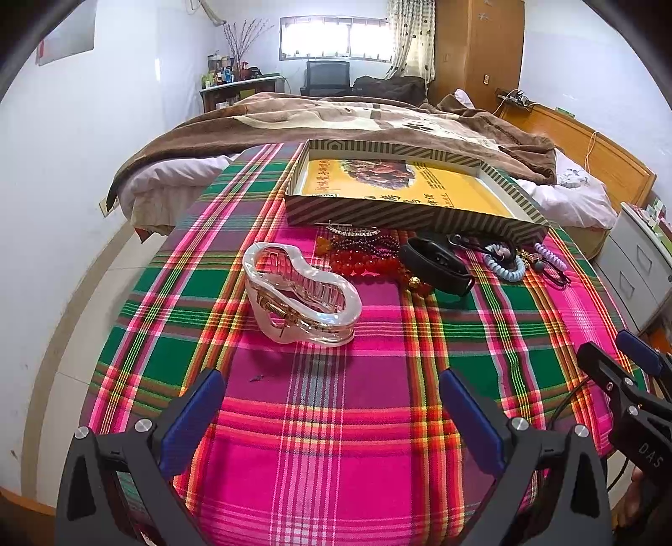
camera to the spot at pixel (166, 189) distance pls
50.7 centimeters
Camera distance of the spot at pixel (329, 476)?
11.2 centimeters
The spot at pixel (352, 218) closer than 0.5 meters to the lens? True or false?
true
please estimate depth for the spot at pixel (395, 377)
15.2 centimeters
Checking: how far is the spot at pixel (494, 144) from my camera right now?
94.8 centimeters
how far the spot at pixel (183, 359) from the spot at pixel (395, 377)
14.2 centimeters
